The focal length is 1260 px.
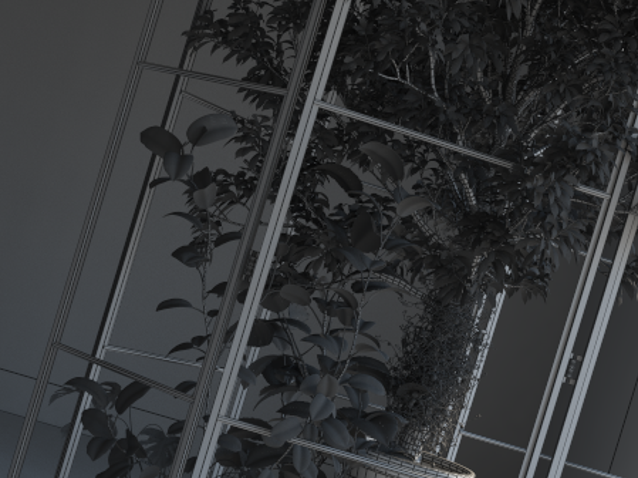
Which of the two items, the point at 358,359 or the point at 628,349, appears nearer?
the point at 358,359

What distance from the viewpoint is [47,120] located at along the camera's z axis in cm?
1018

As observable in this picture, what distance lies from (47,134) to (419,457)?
19.1 ft

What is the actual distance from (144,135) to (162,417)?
6.02 m

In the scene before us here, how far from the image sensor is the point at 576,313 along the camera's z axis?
4307mm

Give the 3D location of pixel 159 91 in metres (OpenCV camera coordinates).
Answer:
(-1.24, -1.15, 10.20)

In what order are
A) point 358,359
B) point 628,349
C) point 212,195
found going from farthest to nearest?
1. point 628,349
2. point 358,359
3. point 212,195

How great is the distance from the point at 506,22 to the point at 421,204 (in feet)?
3.86

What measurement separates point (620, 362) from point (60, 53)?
16.4 feet

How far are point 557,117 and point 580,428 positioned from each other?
164 inches

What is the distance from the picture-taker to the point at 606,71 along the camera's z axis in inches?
186

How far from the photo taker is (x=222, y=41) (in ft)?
17.5

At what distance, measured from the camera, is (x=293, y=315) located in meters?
5.68

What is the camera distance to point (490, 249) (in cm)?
465

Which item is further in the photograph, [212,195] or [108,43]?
[108,43]

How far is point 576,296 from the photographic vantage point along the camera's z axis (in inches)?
170

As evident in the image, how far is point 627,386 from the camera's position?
7.81 meters

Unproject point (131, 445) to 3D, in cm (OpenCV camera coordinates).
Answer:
(-68, 75, 461)

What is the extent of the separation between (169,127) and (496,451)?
5.66 m

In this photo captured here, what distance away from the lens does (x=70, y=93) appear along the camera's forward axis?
1019 centimetres

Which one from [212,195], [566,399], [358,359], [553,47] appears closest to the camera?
[212,195]

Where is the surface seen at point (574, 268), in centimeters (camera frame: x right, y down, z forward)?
(209, 23, 1018)

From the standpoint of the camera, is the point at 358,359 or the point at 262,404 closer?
the point at 358,359
